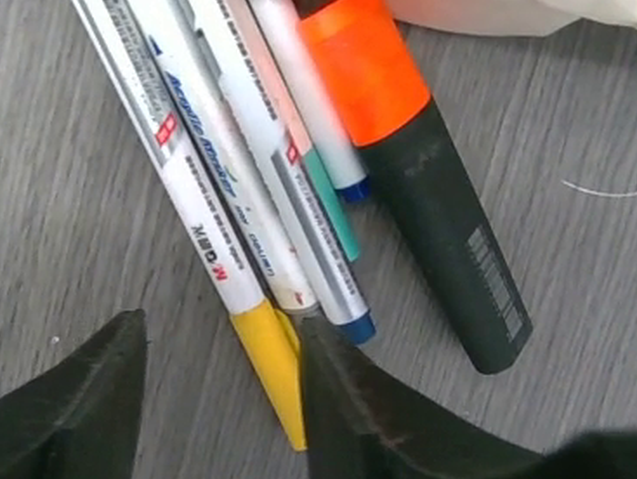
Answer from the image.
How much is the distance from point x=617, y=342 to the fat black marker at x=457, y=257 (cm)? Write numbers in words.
Eight centimetres

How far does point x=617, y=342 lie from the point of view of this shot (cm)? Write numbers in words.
Twenty-two centimetres

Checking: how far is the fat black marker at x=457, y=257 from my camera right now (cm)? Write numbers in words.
Eighteen centimetres

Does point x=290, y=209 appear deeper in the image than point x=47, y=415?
Yes

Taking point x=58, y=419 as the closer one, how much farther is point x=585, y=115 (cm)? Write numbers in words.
Twelve centimetres

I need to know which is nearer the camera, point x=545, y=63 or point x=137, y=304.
Point x=137, y=304

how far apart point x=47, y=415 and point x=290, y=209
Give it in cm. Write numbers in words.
Nine centimetres

